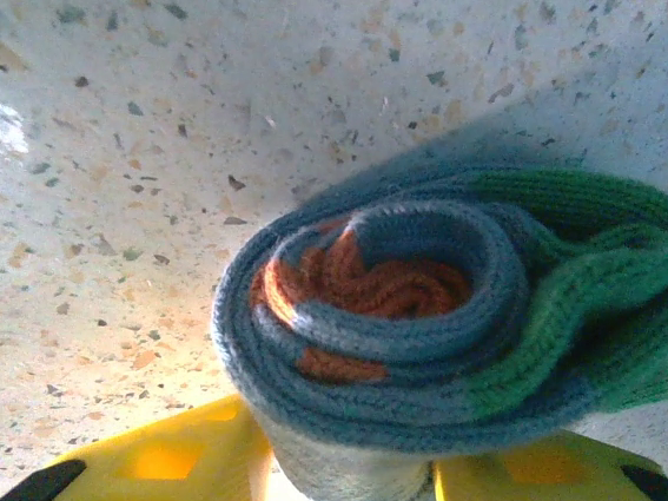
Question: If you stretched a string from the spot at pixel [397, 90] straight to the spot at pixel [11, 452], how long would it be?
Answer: 110 millimeters

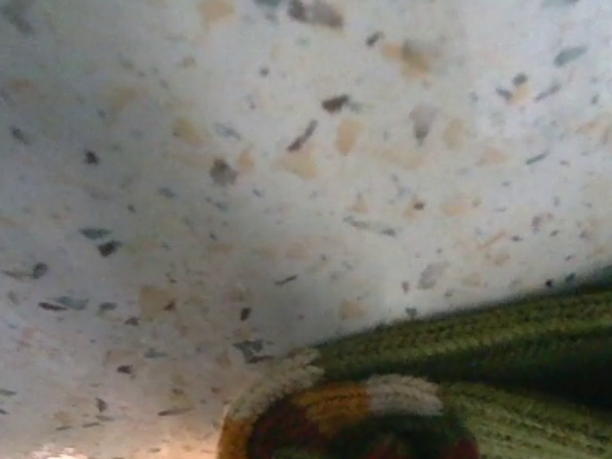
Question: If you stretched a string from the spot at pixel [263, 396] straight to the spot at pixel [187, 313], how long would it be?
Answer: 17 millimeters

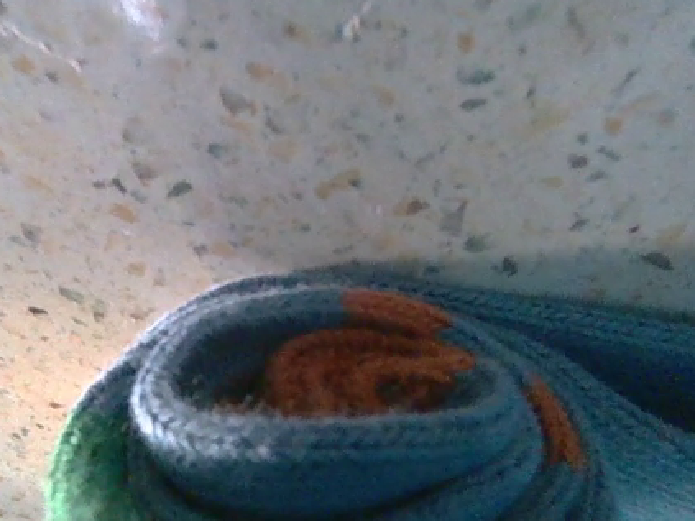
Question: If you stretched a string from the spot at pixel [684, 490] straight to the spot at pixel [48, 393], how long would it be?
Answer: 91 millimeters

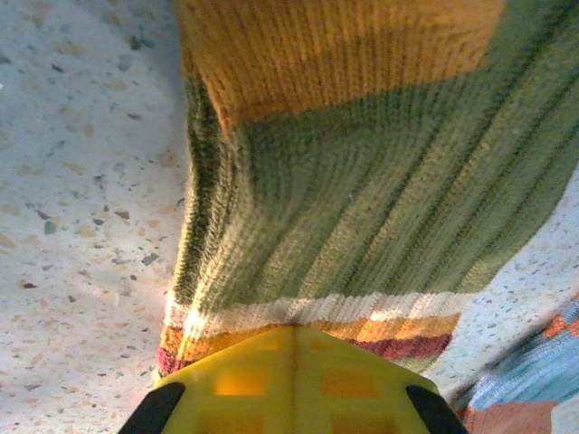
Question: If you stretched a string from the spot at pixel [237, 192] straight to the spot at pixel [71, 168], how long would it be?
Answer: 30 millimeters

